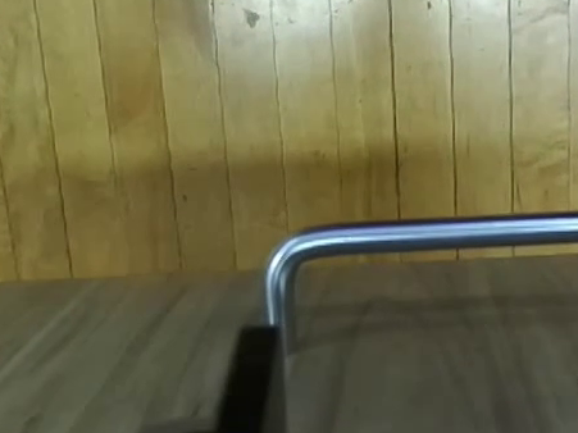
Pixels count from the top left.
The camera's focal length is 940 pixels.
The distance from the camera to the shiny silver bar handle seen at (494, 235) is 0.22 meters.
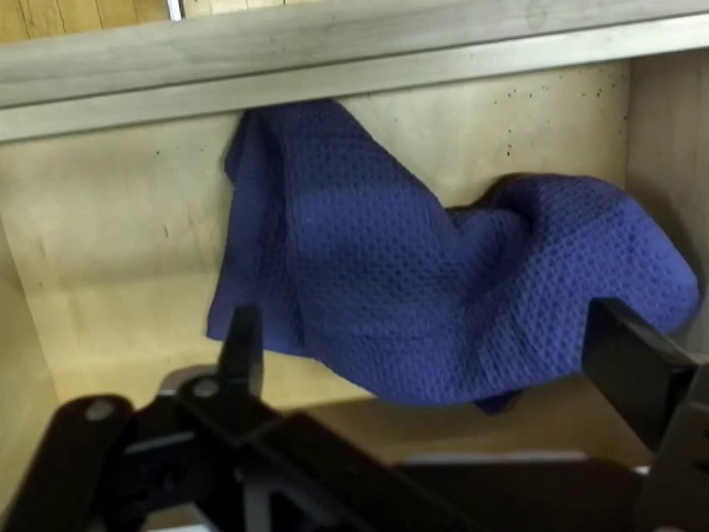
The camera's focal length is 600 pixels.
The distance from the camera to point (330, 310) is 0.30 meters.
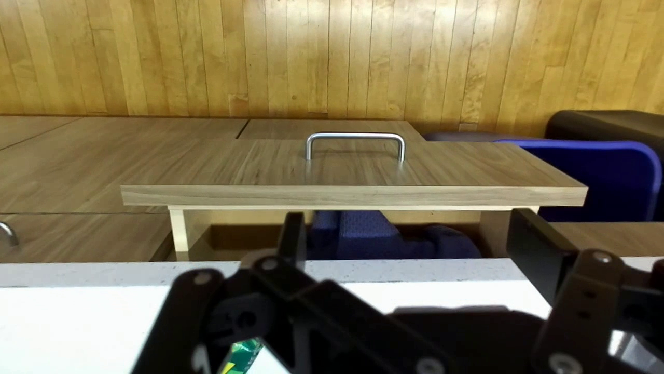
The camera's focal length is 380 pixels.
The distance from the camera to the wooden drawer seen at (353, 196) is 0.36 meters.
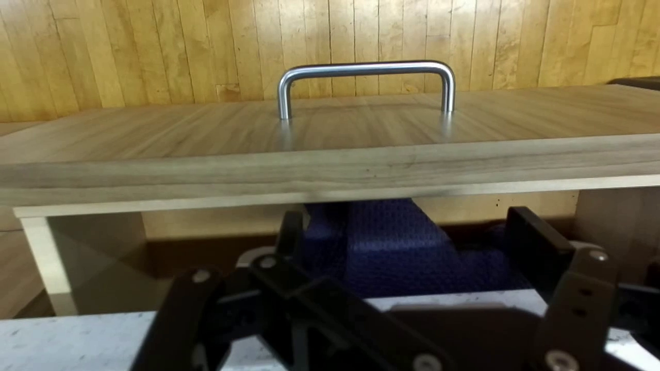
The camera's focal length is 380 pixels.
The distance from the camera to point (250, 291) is 0.11 meters.
